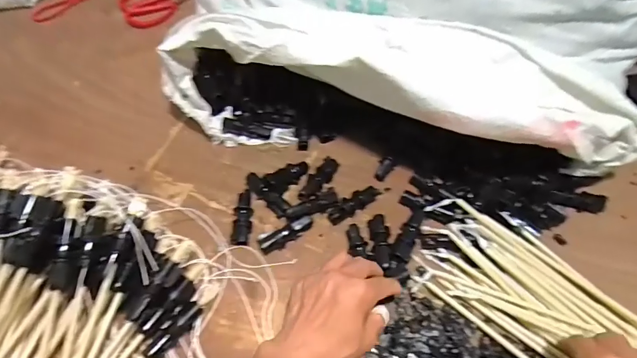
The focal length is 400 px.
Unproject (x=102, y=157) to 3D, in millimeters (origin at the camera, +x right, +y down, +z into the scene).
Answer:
(-277, -28, 517)

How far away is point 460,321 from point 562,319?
0.10m

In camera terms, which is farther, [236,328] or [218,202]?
[218,202]

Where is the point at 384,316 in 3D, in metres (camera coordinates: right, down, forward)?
(0.059, 0.123, 0.361)

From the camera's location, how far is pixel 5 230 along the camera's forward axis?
0.38 meters

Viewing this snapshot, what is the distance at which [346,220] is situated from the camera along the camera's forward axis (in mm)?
486

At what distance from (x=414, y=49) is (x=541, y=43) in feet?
0.46

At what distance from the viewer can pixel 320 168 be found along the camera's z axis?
0.51 m

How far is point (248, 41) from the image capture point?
0.42 metres

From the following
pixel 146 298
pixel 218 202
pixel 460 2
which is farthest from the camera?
pixel 218 202

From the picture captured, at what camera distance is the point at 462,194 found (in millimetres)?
499

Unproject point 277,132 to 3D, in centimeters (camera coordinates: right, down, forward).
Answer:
(-5.6, -6.4, 55.1)

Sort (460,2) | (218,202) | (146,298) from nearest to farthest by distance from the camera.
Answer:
(146,298)
(460,2)
(218,202)

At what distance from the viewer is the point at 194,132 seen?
543mm

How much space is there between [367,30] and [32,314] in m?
0.44

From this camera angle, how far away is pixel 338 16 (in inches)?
17.78

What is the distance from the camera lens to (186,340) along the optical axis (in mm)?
401

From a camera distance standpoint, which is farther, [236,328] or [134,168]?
[134,168]

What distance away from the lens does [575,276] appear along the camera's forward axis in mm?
432

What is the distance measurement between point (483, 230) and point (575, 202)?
135 mm

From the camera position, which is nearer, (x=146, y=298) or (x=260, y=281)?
(x=146, y=298)

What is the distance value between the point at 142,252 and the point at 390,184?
0.30 m

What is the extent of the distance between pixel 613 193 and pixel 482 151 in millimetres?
176
